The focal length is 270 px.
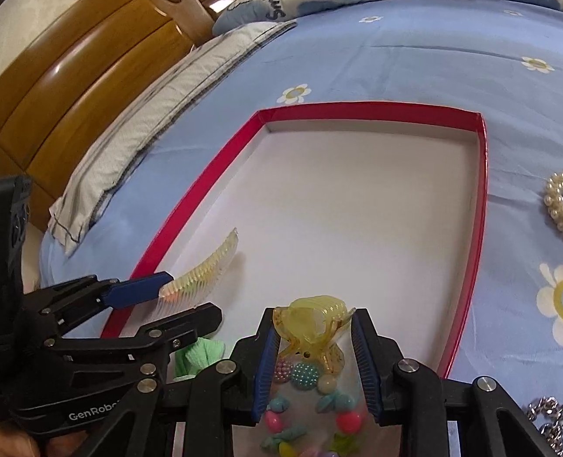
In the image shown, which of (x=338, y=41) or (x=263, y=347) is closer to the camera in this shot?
(x=263, y=347)

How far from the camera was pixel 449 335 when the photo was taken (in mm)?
101

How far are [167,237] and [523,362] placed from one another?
25.6 centimetres

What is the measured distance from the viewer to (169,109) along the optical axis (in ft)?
1.570

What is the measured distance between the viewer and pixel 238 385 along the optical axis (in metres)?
0.071

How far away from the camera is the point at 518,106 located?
153 millimetres

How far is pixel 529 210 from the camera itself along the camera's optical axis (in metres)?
0.112

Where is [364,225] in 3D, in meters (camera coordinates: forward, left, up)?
(0.161, -0.051, 0.002)

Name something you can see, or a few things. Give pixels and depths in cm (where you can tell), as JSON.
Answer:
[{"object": "bead bracelet", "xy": [312, 418]}, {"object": "blue sheet", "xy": [394, 56], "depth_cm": 27.5}]

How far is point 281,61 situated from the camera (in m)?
0.423

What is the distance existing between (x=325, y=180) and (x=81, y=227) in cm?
44.3

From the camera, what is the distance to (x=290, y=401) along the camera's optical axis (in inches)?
4.57

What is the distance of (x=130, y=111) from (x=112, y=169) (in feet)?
0.907

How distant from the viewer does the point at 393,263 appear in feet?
0.453

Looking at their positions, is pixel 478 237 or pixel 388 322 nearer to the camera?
pixel 478 237

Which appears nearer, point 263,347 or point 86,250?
point 263,347

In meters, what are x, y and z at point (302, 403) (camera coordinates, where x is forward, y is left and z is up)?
(0.113, -0.008, -0.086)

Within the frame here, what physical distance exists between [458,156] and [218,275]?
0.625ft
